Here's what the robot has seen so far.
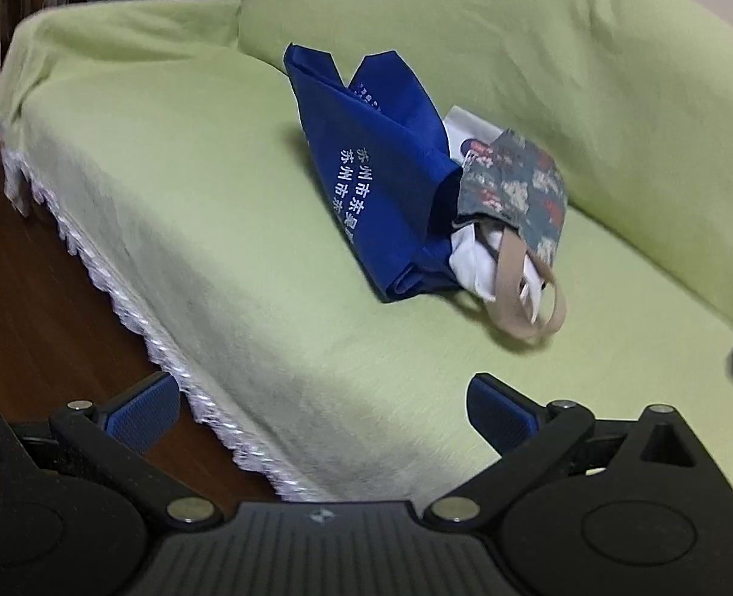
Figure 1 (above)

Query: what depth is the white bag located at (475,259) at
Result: 383 mm
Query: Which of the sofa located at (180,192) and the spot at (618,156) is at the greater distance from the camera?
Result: The spot at (618,156)
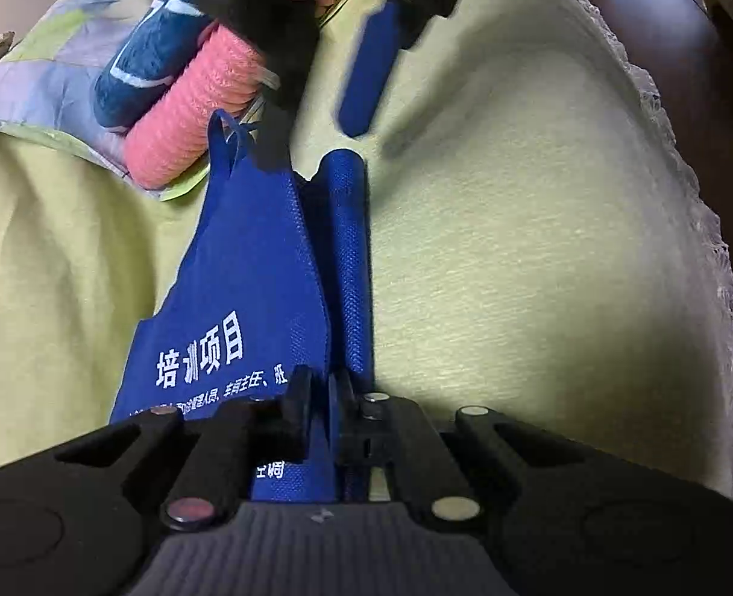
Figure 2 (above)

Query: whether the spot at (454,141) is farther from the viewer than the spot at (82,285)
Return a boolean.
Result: False
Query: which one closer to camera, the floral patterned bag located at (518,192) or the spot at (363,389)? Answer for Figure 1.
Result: The spot at (363,389)
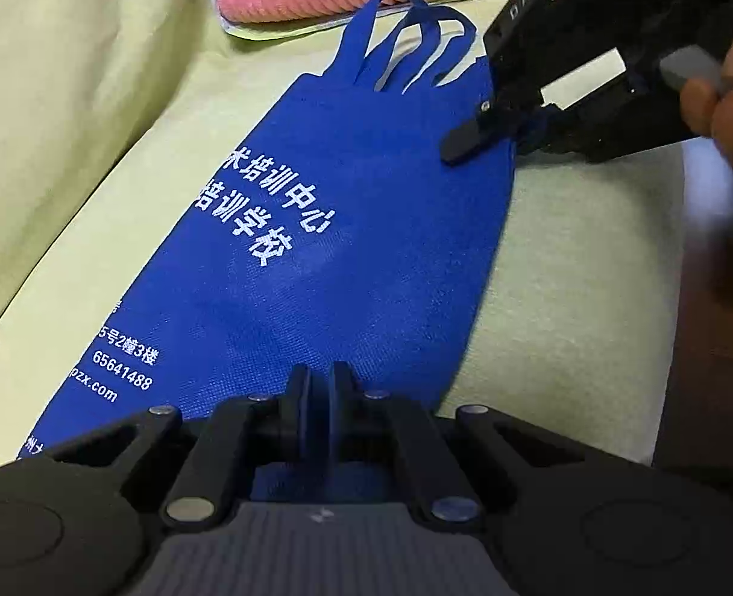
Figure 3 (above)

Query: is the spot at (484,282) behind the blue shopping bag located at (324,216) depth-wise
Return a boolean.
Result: False
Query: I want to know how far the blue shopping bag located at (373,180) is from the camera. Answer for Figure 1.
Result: 405 mm
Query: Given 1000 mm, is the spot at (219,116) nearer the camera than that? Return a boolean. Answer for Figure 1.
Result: True
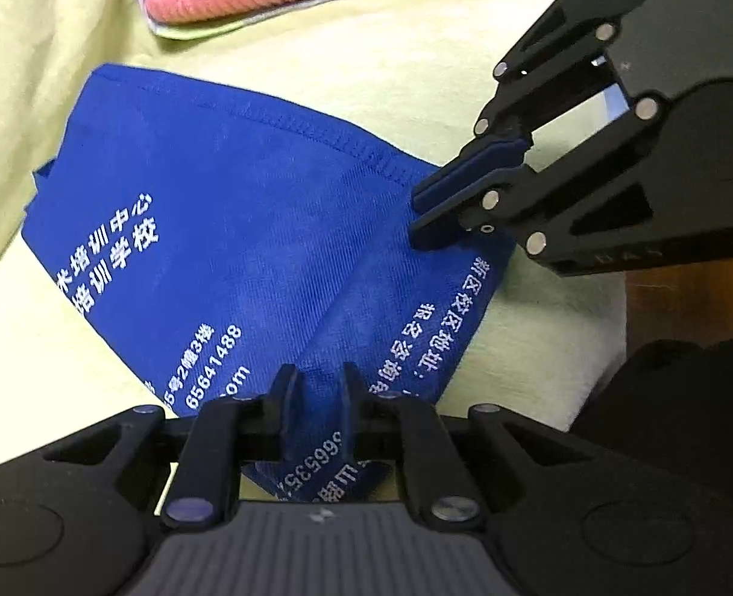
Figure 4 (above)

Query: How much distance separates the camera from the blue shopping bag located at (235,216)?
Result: 211 mm
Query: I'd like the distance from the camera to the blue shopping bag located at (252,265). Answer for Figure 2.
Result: 204 mm
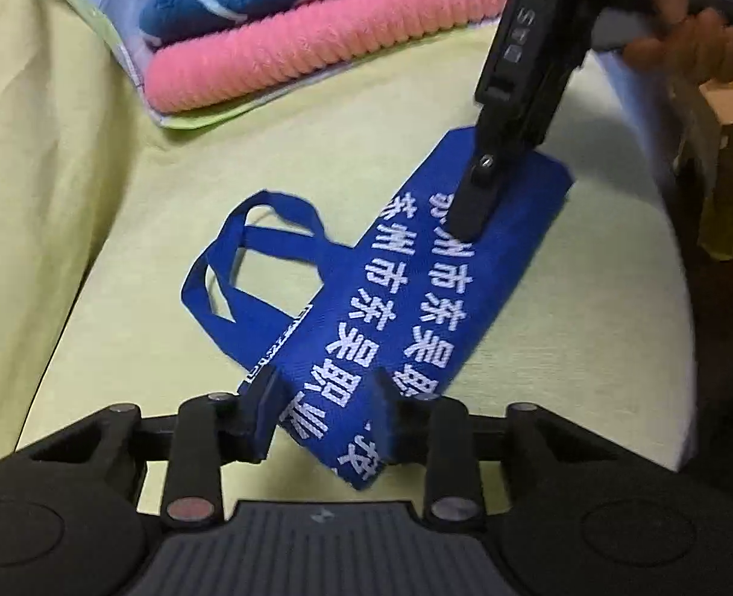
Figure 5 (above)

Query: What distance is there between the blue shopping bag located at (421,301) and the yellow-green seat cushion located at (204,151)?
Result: 431 mm
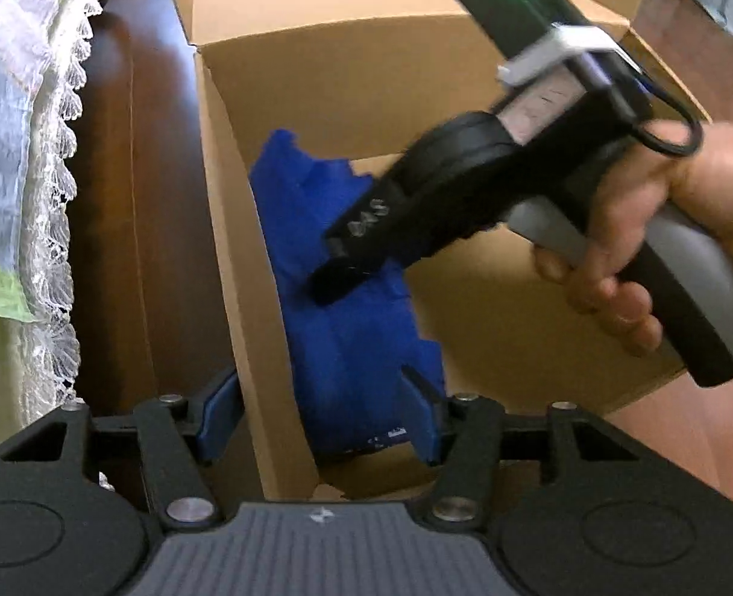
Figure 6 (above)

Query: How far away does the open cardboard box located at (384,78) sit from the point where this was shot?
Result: 235 mm
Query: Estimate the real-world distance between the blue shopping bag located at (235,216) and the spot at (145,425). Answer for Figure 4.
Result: 145 mm
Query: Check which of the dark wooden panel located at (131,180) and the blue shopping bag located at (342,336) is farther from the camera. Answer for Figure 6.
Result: The dark wooden panel
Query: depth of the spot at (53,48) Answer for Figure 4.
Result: 379 mm
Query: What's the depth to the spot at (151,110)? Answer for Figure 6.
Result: 497 mm
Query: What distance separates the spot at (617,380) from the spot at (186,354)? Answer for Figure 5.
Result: 255 mm
